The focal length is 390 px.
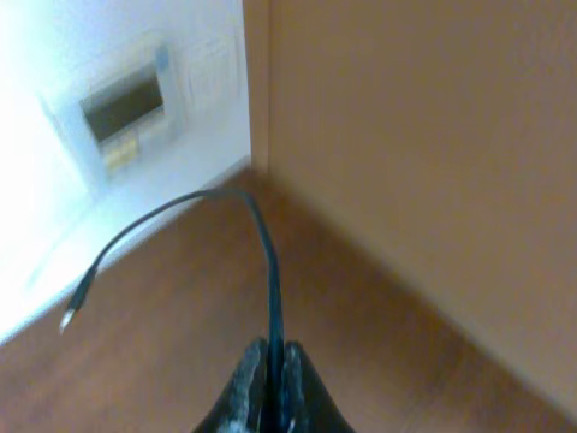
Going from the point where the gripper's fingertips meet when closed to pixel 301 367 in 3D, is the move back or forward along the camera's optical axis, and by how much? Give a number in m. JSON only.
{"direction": "back", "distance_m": 0.019}

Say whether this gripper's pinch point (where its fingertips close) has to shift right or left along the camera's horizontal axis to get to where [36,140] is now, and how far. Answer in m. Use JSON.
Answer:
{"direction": "left", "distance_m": 0.222}

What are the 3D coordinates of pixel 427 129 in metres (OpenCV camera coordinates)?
(0.130, -0.082, 0.368)

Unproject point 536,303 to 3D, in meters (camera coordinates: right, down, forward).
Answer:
(0.248, 0.088, 0.394)

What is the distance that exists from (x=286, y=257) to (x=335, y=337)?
12.7 cm

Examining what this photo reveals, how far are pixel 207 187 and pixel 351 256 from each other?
240 millimetres

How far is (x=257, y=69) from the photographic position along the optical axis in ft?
1.631

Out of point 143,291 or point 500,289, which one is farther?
point 143,291

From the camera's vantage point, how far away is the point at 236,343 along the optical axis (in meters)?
0.481

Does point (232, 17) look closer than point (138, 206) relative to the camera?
Yes

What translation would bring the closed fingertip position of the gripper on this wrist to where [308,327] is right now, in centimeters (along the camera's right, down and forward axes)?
(2.7, 10.7, 40.4)

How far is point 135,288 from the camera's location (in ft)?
1.671

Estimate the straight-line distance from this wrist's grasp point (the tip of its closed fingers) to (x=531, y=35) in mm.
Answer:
287

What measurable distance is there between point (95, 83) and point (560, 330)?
0.505 m

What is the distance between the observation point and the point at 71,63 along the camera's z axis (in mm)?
322

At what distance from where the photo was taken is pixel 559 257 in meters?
0.347

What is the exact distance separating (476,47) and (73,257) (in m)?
0.474

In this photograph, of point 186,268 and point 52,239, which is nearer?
point 52,239

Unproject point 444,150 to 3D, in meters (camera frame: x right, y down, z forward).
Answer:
(0.146, -0.062, 0.369)

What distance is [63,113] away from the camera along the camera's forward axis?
0.340 m

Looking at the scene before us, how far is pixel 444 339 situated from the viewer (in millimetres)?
503

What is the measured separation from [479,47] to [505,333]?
32.8 cm

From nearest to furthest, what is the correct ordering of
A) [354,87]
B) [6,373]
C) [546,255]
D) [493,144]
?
[493,144]
[546,255]
[354,87]
[6,373]

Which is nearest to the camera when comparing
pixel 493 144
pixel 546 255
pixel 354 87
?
pixel 493 144

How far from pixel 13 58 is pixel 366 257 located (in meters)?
0.456

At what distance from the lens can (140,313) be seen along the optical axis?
1.613 feet

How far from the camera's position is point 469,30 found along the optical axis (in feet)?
0.954
